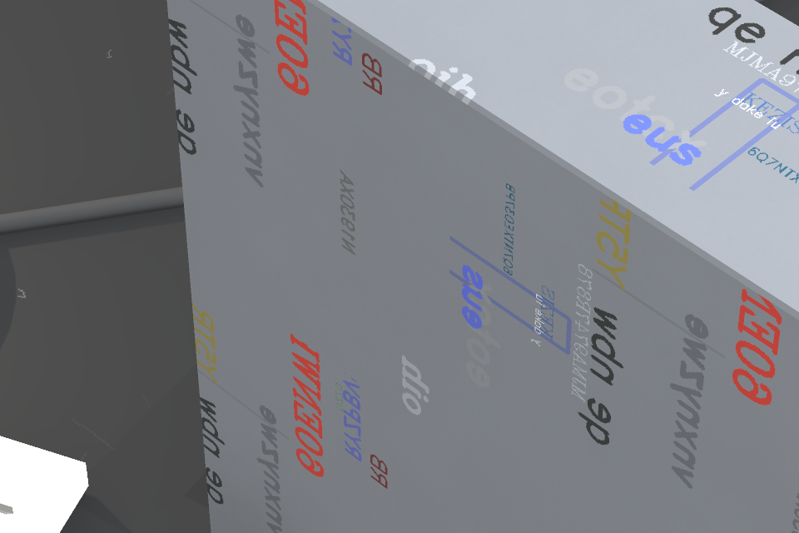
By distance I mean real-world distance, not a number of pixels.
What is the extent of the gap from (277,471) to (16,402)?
223mm

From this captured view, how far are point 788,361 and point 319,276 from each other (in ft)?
0.43

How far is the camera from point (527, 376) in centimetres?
55.5

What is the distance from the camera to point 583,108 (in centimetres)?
51.9

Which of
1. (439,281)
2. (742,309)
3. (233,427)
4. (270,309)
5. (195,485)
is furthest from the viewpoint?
(195,485)

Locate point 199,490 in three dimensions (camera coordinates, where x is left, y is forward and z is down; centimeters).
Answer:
(5.7, 83.7, 6.4)

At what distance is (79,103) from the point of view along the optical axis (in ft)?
3.12

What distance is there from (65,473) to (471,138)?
0.33 metres

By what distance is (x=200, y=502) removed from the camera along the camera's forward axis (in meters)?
0.83

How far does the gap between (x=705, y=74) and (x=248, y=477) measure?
0.19 meters

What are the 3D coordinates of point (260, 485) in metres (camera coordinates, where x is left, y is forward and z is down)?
(0.032, 0.664, 0.050)

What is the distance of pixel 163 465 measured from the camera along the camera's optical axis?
0.84 meters

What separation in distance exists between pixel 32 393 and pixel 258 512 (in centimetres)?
20.6

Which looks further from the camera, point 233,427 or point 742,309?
point 233,427

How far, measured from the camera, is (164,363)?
87.1 cm

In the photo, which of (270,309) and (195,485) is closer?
(270,309)

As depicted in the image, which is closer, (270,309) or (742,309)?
(742,309)

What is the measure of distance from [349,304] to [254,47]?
5.9 cm

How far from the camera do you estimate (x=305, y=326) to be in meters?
0.61

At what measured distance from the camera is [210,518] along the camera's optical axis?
2.273 ft

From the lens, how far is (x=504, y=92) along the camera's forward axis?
522 mm

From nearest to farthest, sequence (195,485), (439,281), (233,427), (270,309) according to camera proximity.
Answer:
1. (439,281)
2. (270,309)
3. (233,427)
4. (195,485)

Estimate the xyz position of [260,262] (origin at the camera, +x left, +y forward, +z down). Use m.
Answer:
(0.029, 0.608, -0.001)
